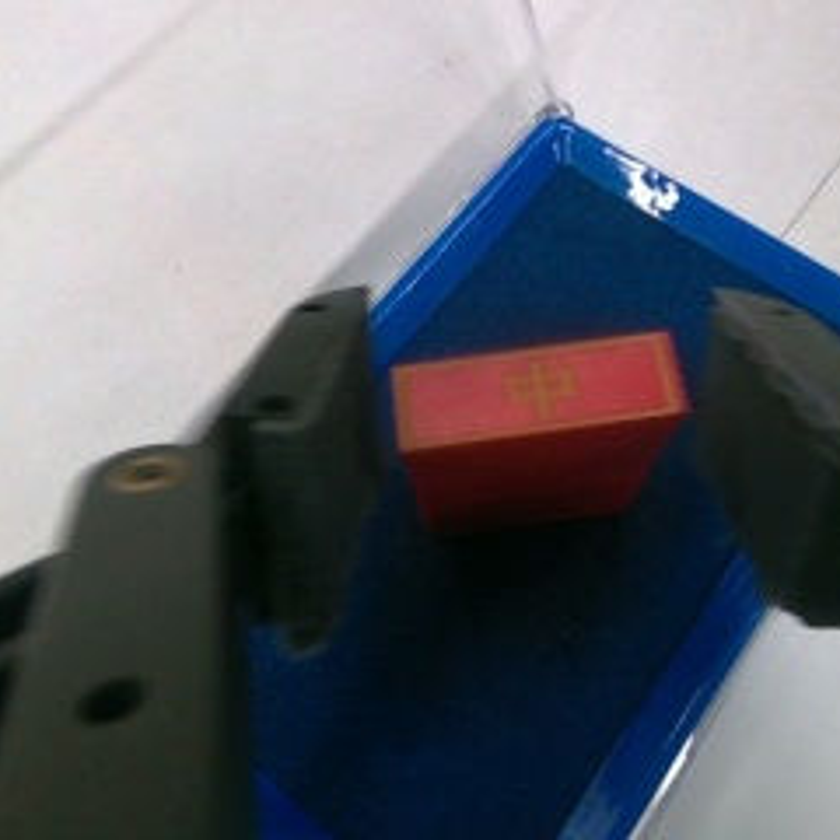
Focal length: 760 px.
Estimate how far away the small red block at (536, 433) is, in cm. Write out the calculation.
Actual size ≈ 3.2 cm
Edges: (399, 452), (683, 413)
Size in the image = √((683 − 399)² + (452 − 413)²) = 287 px
Depth = focal length × actual size / size in the image = 760 × 3.2 / 287 = 8.5 cm
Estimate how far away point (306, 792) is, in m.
0.109
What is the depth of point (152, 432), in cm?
14.4
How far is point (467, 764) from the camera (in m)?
0.110
